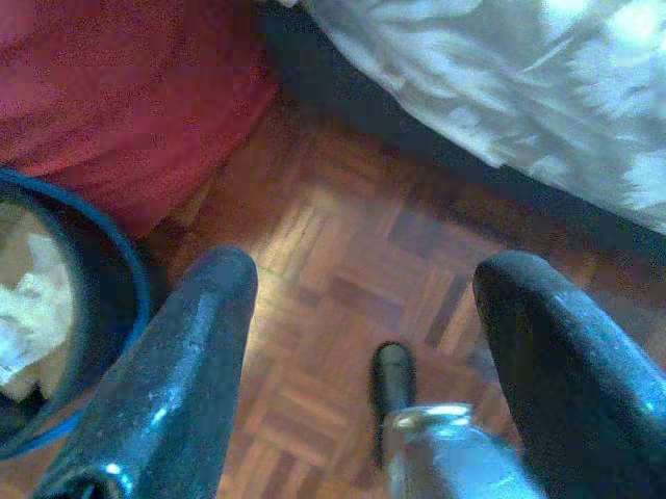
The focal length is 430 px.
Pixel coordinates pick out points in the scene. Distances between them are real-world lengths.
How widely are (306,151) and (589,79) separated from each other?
1.428ft

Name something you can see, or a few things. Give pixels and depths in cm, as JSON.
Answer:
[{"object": "dark bin", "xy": [63, 313], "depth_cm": 56.3}]

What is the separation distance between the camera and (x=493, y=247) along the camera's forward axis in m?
0.644

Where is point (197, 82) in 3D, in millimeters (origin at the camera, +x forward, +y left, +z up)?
(497, 160, 200)

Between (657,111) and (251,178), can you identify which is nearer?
(657,111)

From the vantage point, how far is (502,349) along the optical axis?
0.089 m

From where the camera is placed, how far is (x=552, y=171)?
43.4 centimetres

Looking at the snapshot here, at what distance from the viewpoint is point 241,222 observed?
0.681 m

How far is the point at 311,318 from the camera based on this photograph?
665mm

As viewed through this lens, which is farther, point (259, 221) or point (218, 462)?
point (259, 221)

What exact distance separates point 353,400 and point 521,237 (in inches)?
14.31

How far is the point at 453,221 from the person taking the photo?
647mm

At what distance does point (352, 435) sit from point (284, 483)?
5.44 inches

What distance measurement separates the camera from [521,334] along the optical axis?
0.079 m

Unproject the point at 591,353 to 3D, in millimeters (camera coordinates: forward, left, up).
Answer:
(62, -39, -15)

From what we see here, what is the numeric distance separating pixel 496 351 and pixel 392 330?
1.879 feet

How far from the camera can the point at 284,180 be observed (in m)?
0.673

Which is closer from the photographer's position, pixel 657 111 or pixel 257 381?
pixel 657 111
